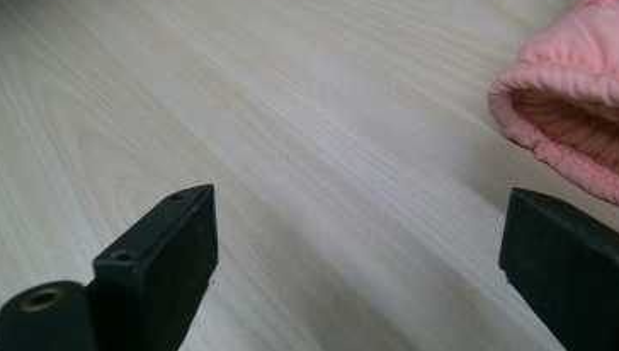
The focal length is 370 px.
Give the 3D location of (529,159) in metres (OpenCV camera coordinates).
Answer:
(0.083, -0.006, 0.136)

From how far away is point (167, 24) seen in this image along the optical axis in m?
0.207

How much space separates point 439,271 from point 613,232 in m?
0.063

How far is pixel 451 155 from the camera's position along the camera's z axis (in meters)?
0.142

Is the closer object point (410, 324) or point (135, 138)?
point (410, 324)

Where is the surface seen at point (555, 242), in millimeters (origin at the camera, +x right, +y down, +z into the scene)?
(49, 13, 72)

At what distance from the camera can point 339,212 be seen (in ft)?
0.459

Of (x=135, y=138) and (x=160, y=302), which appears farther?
(x=135, y=138)

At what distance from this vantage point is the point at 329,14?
18.9 centimetres

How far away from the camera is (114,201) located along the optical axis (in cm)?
15.9

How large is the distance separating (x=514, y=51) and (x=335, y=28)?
0.274 ft

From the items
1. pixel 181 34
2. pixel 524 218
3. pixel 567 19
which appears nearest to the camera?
pixel 524 218

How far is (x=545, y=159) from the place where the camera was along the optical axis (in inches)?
5.24

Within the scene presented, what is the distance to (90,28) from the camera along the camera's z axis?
217 millimetres

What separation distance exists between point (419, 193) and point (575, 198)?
5.4 centimetres

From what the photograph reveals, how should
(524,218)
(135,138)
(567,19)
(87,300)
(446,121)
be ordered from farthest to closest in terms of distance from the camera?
1. (135,138)
2. (446,121)
3. (567,19)
4. (524,218)
5. (87,300)

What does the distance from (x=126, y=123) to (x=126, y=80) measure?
2.8 centimetres

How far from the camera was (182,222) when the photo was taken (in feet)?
0.247

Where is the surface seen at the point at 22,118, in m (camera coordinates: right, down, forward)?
(-0.145, -0.029, 0.192)

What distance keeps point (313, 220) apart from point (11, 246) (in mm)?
129

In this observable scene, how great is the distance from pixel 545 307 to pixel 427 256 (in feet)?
0.171

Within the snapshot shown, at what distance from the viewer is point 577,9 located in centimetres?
11.3

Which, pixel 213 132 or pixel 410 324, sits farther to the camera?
pixel 213 132
